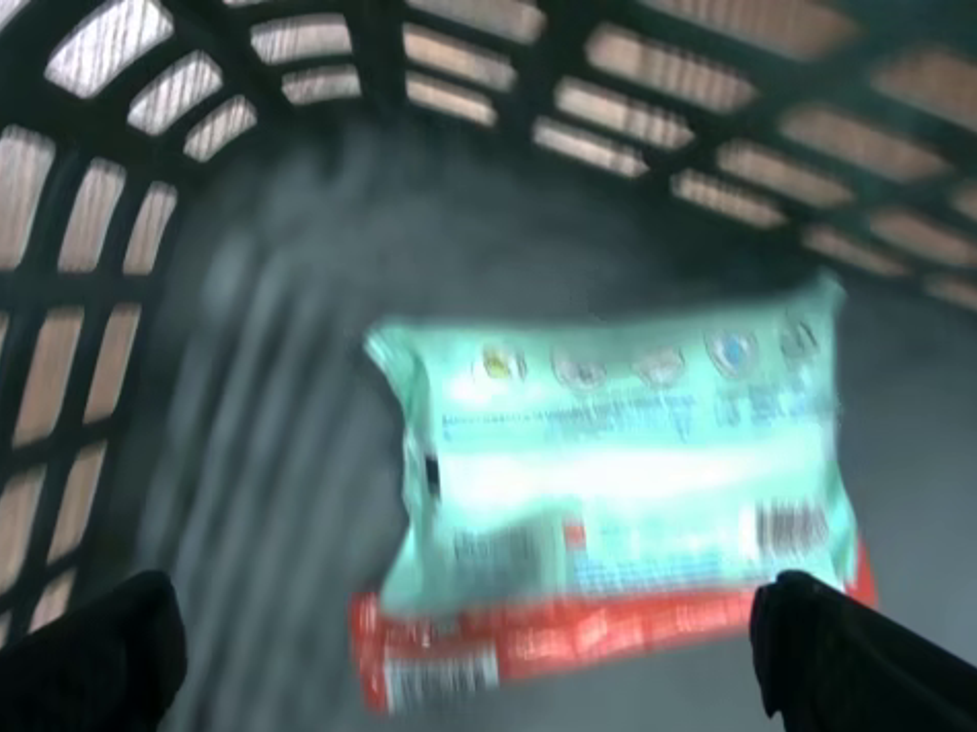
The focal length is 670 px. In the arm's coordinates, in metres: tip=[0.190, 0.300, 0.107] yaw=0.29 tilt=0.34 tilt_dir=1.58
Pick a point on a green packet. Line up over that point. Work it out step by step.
Green packet: at (620, 443)
Where the gripper would land: (447, 477)
Offset right in the picture: about 0.042 m
Offset up in the picture: about 0.008 m
Picture right, in the arm's axes = (cos(yaw), sin(yaw)) = (cos(0.29), sin(0.29)) = (0.958, 0.286)
Picture up, in the arm's axes = (-sin(yaw), cos(yaw)) = (-0.286, 0.958)
Move = offset right * picture right + offset up * picture up = 0.042 * (0.958, 0.286) + 0.008 * (-0.286, 0.958) = (0.038, 0.020) m
New position = tip + move = (0.190, 0.300) + (0.038, 0.020) = (0.228, 0.320) m
Distance to move = sqrt(0.038^2 + 0.020^2) = 0.043 m
Already lined up (within 0.02 m)? 0.043 >= 0.02, so no
